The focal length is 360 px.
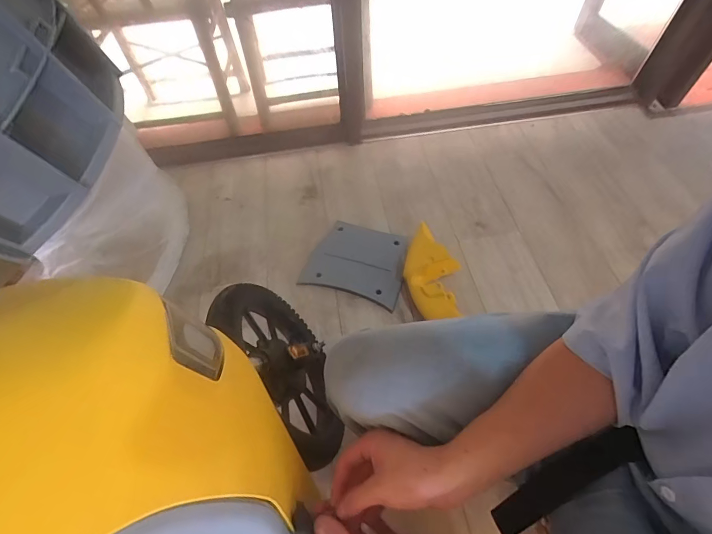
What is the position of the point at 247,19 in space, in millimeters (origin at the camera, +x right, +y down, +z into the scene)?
(-343, -788, 1140)

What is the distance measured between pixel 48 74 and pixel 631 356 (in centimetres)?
47.9

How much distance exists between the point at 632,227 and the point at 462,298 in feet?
2.137

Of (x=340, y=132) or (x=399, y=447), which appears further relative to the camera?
(x=340, y=132)

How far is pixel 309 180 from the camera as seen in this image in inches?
49.60

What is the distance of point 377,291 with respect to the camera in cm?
102.2

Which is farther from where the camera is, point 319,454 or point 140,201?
point 140,201

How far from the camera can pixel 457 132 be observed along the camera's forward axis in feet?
4.583

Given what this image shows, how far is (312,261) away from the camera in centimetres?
107.3

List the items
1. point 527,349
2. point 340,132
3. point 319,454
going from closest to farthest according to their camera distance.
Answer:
point 527,349 → point 319,454 → point 340,132

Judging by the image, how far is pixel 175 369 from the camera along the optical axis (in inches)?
10.05

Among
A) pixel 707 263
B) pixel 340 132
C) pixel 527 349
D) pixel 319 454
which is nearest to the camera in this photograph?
pixel 707 263

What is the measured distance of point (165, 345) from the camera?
26.2 cm

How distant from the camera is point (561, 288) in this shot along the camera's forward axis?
1.083 m

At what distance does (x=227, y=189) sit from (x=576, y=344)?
3.816 ft

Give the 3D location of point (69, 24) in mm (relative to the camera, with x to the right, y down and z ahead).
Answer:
(-174, -148, 219)

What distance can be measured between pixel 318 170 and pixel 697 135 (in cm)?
138.3

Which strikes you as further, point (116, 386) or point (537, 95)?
point (537, 95)

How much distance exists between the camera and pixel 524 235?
115.0 cm

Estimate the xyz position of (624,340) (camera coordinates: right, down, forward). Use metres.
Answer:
(0.250, 0.068, 0.332)

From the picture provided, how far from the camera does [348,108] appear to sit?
1.264 meters

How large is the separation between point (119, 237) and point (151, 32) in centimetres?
73.9

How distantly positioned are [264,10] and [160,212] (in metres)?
0.795
